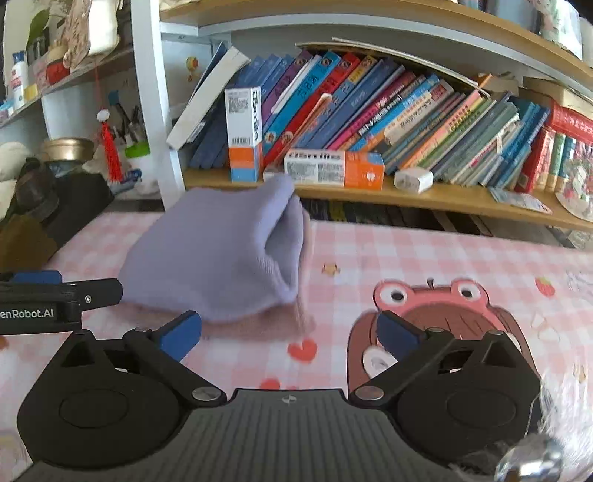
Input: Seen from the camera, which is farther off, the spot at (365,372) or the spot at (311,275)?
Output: The spot at (311,275) is farther.
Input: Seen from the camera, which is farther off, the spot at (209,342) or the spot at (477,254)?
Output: The spot at (477,254) is farther.
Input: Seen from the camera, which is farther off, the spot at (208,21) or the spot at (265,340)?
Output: The spot at (208,21) is farther.
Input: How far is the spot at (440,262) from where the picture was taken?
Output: 30.3 centimeters, roughly.
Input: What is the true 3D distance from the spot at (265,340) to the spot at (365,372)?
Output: Looks like 8.8 centimeters.
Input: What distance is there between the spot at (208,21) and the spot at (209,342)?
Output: Roughly 47.7 centimeters.
